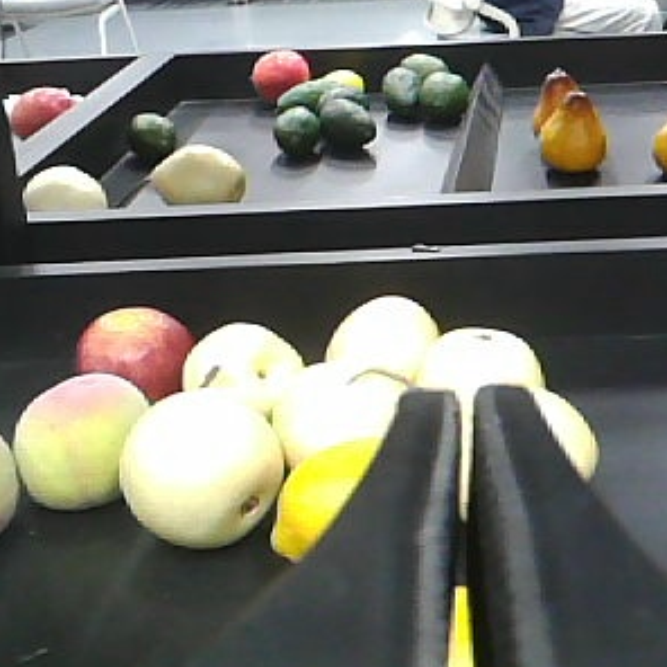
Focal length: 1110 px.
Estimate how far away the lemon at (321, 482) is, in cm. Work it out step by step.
Actual size ≈ 6.6 cm
Endpoints: (276, 548), (351, 439)
Size in the image = sqrt((351 - 276)^2 + (548 - 439)^2) = 132 px
Depth = focal length * actual size / size in the image = 1110 * 6.6 / 132 = 55.5 cm
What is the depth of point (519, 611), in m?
0.077
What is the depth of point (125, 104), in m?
1.377
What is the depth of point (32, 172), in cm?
108.9
